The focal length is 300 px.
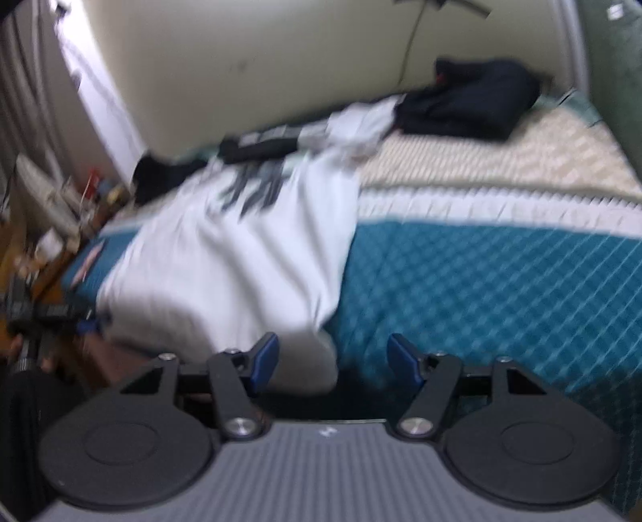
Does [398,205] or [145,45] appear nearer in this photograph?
[398,205]

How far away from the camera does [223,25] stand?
547 millimetres

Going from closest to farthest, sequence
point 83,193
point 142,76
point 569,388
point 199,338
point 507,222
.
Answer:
point 569,388 → point 507,222 → point 199,338 → point 142,76 → point 83,193

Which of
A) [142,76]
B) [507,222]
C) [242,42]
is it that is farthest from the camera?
[142,76]

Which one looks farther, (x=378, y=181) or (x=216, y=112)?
(x=216, y=112)

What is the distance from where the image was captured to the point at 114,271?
419mm

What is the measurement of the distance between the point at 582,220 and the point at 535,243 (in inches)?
2.11

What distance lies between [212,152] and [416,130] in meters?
0.705

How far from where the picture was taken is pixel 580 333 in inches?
4.35

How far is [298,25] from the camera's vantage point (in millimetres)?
519

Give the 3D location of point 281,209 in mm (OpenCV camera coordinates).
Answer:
(-52, -67, 316)

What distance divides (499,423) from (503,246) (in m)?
0.155

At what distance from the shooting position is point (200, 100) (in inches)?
28.93

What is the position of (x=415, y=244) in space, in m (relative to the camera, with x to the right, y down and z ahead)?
(0.062, -0.019, 0.212)

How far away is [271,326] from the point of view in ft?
0.659

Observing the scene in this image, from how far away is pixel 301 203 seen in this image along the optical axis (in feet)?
1.038

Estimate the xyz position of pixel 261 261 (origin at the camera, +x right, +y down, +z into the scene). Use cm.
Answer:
(-5.9, -0.8, 25.4)

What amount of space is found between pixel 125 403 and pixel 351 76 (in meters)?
0.718

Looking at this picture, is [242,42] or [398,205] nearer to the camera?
[398,205]

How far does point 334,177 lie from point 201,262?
17.9 centimetres

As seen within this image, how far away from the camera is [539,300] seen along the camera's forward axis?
13.6 centimetres

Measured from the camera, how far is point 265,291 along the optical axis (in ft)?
0.734

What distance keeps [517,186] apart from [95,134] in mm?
1232
